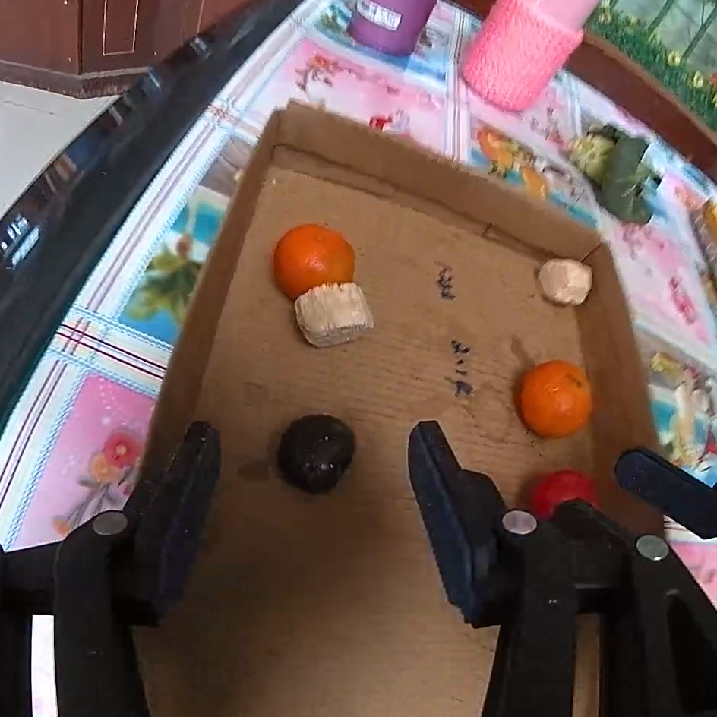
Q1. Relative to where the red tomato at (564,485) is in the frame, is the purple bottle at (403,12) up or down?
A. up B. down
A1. A. up

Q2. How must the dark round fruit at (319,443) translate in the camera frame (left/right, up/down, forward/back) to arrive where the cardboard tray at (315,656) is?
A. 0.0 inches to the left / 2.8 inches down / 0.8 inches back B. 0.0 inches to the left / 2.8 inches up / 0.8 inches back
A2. A. 0.0 inches to the left / 2.8 inches down / 0.8 inches back

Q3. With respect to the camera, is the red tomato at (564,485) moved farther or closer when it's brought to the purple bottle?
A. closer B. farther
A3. B. farther

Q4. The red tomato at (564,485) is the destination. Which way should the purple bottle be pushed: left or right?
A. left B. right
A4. B. right

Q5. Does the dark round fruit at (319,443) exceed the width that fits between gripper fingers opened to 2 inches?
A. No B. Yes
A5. A. No

